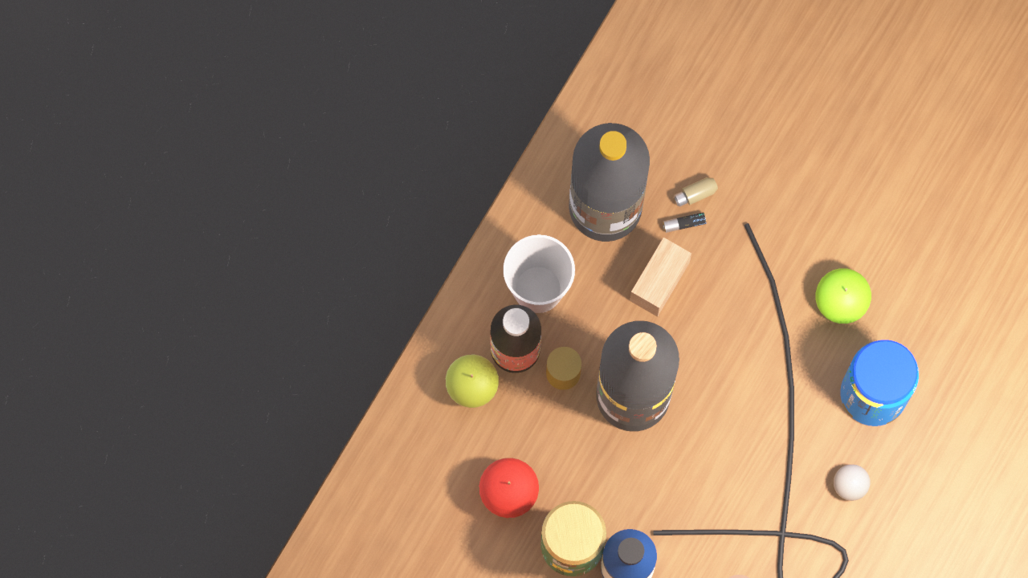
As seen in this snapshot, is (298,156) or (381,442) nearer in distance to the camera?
(381,442)

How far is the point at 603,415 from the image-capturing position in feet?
15.345

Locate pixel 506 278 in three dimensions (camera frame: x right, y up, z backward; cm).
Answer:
(-0.9, 1.3, -460.3)

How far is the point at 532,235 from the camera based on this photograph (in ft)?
15.135

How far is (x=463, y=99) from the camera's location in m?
5.521

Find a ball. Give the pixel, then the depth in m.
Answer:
[851, 482], 4.626 m

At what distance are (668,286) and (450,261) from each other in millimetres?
859

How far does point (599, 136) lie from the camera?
4472 mm

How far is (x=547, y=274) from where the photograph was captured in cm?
471.4

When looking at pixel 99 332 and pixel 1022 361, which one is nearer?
pixel 1022 361

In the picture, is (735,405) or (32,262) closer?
(735,405)

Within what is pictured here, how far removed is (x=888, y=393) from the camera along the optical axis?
4.540m

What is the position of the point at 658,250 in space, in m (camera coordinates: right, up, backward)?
(0.170, 0.046, -4.669)

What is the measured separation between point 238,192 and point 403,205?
0.755ft

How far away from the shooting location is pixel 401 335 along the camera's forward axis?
5.453m

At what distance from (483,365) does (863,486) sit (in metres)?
0.467

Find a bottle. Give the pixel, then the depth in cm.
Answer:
(608, 181), 447.7 cm

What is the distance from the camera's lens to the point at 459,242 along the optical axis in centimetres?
548.0

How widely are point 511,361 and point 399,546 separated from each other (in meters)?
0.256
